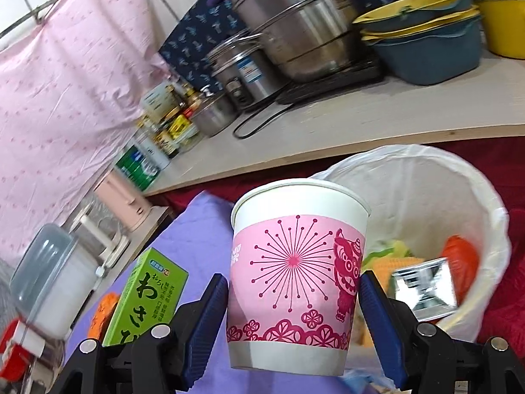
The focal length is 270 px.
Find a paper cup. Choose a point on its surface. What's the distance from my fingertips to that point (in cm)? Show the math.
Where the fingertips would meet: at (296, 286), depth ≈ 12.9 cm
Paper cup: at (299, 276), depth ≈ 10.1 cm
Ahead = object depth − fingertip depth = 10.1 − 12.9 = -2.8 cm
Right of the fingertips ≈ 0.1 cm
Down from the fingertips ≈ -1.2 cm
Straight-line distance = √(ahead² + right² + down²) = √((-2.8)² + 0.1² + (-1.2)²) = 3.0 cm
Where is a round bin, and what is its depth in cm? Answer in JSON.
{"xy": [480, 225], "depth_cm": 22.4}
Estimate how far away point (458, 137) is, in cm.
26.9
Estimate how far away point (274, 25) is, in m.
0.454
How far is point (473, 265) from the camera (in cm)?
24.5
